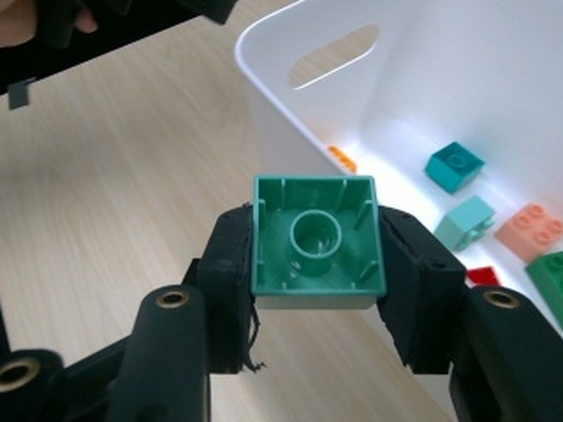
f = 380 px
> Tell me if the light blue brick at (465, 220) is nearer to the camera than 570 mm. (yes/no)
Yes
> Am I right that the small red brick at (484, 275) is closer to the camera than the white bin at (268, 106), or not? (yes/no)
No
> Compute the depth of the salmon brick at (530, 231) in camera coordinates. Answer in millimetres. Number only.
273
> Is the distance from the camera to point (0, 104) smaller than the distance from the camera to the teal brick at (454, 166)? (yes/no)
No
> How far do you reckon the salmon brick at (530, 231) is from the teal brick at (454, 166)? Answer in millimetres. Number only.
72
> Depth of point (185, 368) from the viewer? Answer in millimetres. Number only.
53
